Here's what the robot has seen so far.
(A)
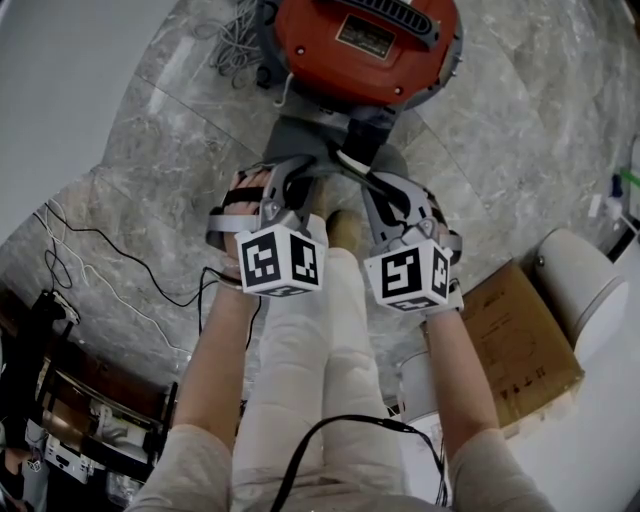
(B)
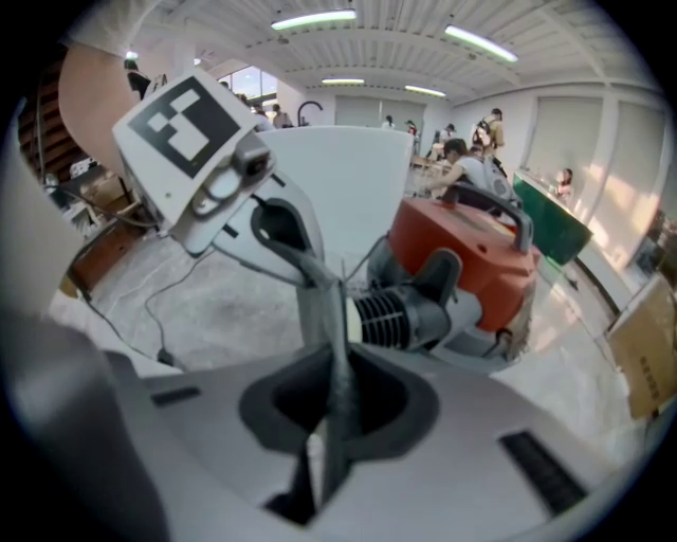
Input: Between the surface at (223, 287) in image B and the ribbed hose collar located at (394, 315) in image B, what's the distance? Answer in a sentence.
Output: That's roughly 801 mm.
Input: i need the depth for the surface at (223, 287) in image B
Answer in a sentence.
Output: I'd estimate 647 mm.
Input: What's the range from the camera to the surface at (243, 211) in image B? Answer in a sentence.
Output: It's roughly 112 mm from the lens.
